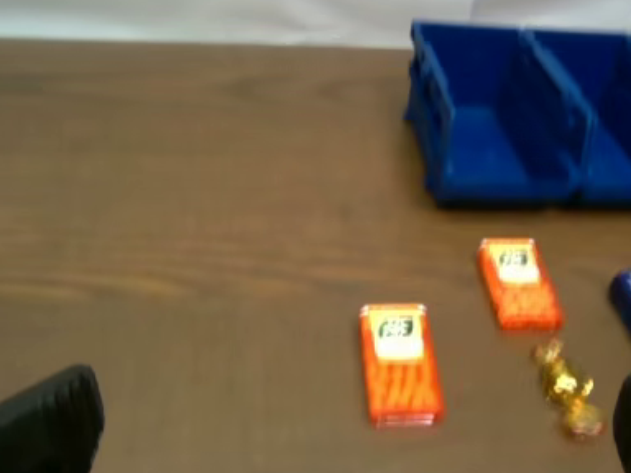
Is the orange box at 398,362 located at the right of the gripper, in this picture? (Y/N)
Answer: Y
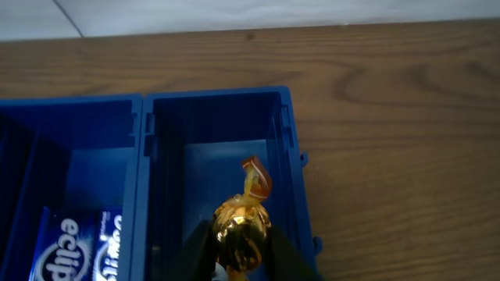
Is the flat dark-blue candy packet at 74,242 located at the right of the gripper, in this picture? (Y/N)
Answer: N
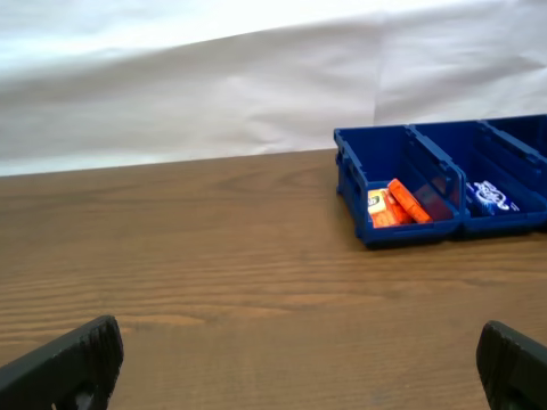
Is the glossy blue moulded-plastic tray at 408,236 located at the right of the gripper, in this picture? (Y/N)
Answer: Y
